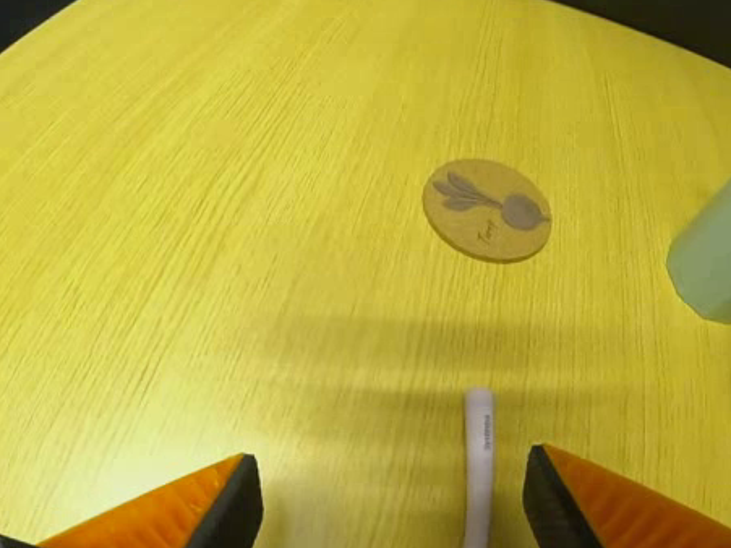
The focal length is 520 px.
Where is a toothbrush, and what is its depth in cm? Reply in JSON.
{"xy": [474, 535], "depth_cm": 16.9}
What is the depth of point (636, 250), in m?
0.289
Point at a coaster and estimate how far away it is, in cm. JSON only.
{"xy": [488, 211], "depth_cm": 28.1}
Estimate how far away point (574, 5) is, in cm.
50.8
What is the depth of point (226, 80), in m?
0.313
